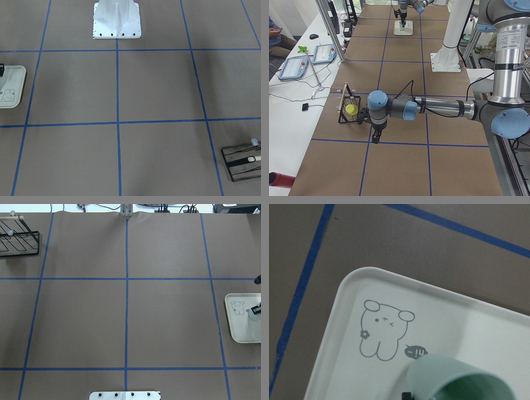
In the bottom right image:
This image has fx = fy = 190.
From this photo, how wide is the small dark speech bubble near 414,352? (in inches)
Around 0.6in, I'd say.

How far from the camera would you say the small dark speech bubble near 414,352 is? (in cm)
Roughly 21.2cm from the viewpoint.

